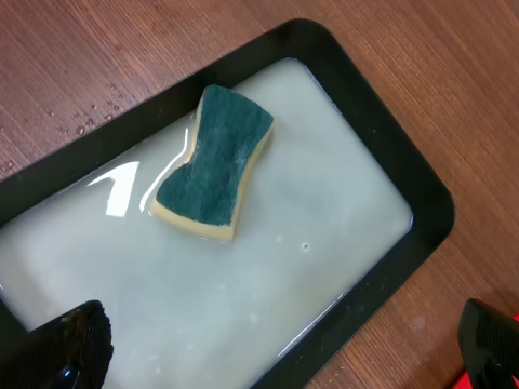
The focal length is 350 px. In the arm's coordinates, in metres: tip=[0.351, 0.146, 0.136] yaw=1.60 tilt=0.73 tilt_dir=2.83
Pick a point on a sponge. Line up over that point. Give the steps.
Sponge: at (196, 203)
Spot straight below the gripper: (219, 292)
Error right in the picture ≈ -0.019 m
Error up in the picture ≈ 0.054 m
Picture right, in the arm's axes = (cos(yaw), sin(yaw)) = (cos(1.60), sin(1.60)) = (-0.029, 1.000)
Picture up, in the arm's axes = (-sin(yaw), cos(yaw)) = (-1.000, -0.029)
Move = error right × picture right + error up × picture up = -0.019 × (-0.029, 1.000) + 0.054 × (-1.000, -0.029) = (-0.053, -0.021) m
New position = tip + move = (0.351, 0.146) + (-0.053, -0.021) = (0.298, 0.125) m
Length of the move = √((-0.053)² + (-0.021)²) = 0.057 m
Lined up already (within 0.02 m)? 0.057 ≥ 0.02, so no
